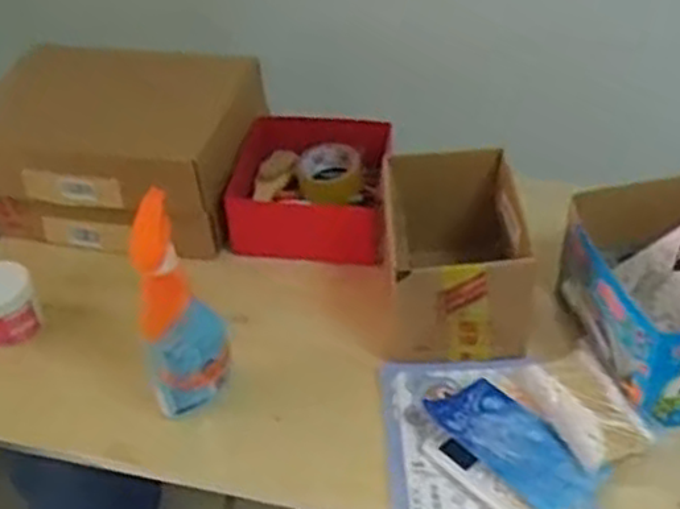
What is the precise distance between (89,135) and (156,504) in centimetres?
72.3

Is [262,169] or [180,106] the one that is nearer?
[262,169]

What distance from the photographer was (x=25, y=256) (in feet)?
4.234

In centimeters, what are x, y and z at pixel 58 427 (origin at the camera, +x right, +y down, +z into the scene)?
(-50.8, 31.4, 163.0)

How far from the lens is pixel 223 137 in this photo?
1308 mm

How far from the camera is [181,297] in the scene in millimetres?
973

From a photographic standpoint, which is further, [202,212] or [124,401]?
[124,401]

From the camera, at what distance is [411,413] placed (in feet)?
3.309

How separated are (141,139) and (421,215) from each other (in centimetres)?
62.0

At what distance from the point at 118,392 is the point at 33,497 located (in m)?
0.232

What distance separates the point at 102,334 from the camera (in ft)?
4.989

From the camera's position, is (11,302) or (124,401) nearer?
(11,302)

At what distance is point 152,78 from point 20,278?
1.726 feet

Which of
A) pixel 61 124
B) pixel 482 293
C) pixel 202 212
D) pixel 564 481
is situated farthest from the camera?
pixel 61 124

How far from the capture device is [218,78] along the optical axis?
1597 mm

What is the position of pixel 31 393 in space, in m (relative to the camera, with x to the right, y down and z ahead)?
(-0.540, 0.243, 1.575)

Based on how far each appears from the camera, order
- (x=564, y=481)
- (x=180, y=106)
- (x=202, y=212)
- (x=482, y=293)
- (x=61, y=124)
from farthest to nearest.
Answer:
(x=180, y=106), (x=61, y=124), (x=202, y=212), (x=482, y=293), (x=564, y=481)

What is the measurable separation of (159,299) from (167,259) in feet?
0.269

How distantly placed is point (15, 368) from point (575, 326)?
0.937 meters

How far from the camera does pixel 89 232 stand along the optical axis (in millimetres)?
1274

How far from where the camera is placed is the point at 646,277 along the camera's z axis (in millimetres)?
1029

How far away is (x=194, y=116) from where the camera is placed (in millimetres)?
1610

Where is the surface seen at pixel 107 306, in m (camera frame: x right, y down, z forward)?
(-0.367, 0.082, 1.425)
